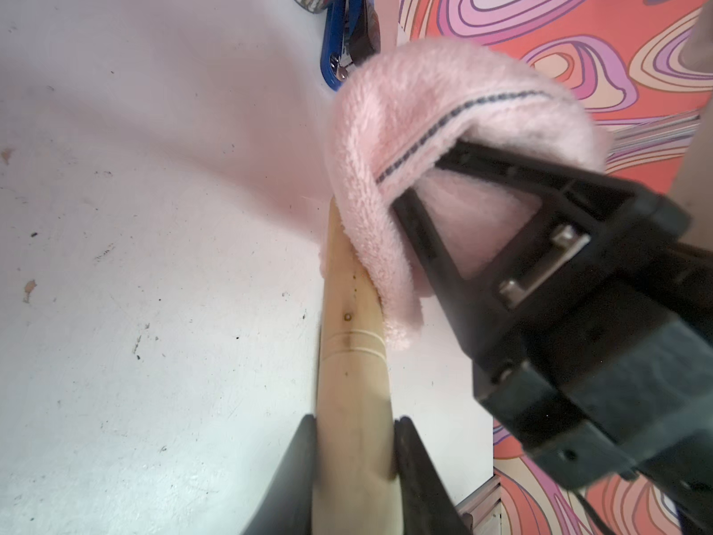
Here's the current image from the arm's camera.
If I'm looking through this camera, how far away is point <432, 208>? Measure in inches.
4.2 inches.
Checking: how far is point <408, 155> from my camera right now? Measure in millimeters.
100 millimeters.
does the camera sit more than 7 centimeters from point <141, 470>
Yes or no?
Yes.
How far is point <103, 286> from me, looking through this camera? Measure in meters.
0.169 meters.
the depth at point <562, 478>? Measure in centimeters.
7.5 centimeters.
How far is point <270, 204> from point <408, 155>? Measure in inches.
7.4 inches.
